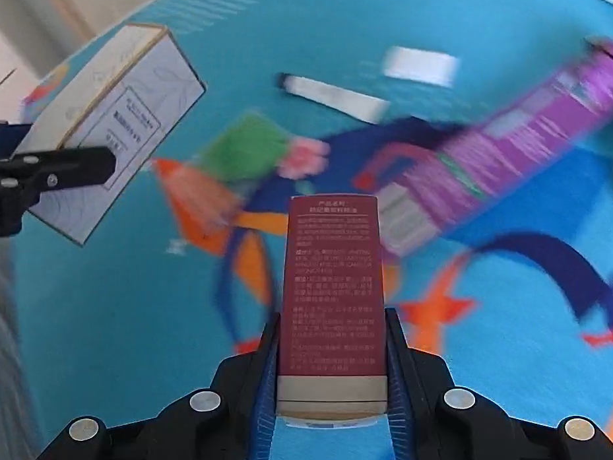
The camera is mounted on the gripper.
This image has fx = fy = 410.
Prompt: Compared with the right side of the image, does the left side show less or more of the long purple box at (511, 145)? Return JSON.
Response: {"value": "less"}

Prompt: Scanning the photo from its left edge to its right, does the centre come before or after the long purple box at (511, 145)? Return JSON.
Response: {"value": "before"}

